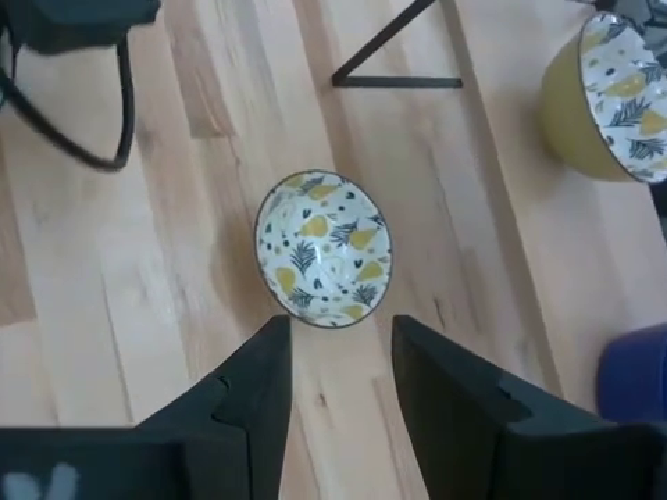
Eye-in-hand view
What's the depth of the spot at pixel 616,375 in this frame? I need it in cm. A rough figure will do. 32 centimeters
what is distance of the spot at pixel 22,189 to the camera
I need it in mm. 287 millimeters
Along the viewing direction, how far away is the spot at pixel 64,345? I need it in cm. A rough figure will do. 28 centimeters
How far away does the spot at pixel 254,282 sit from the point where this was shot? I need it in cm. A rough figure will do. 36 centimeters
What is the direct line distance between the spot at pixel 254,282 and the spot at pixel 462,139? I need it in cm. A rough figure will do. 31 centimeters
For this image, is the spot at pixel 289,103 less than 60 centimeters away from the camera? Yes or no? yes
